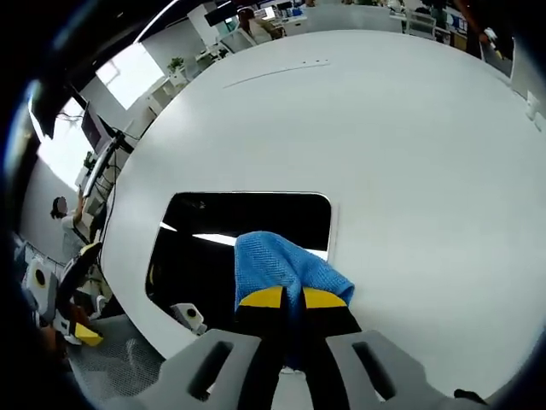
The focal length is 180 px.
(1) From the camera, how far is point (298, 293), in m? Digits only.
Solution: 0.101
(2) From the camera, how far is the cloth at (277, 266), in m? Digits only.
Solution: 0.110
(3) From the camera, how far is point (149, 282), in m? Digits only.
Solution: 0.181
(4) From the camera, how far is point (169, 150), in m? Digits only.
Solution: 0.332
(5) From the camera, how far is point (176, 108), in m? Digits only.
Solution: 0.513
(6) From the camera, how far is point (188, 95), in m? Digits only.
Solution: 0.554
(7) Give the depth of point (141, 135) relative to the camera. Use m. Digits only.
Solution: 3.148
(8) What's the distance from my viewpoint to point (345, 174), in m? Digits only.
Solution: 0.164
